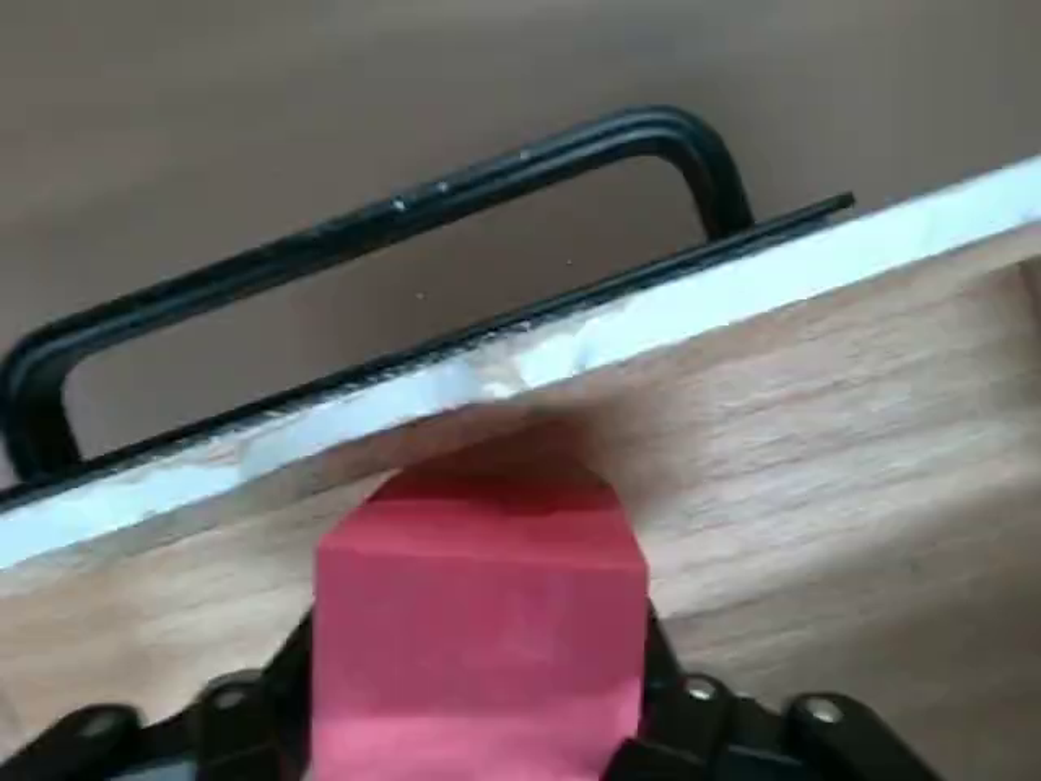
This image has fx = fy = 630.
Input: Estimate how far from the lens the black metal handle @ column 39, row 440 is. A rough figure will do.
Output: I'd say 133 millimetres.
